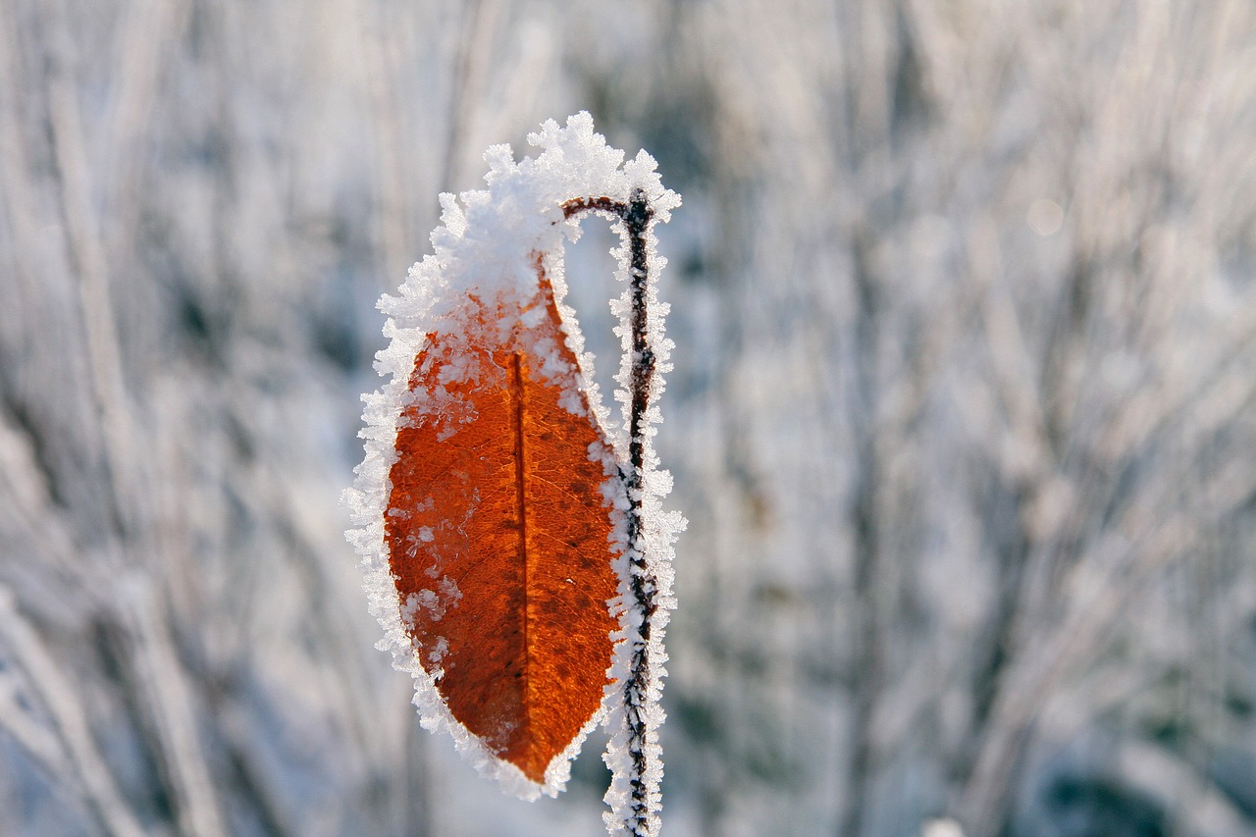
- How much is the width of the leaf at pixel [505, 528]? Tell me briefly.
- 0.019 m
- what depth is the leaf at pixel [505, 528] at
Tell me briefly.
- That's 0.078 m.
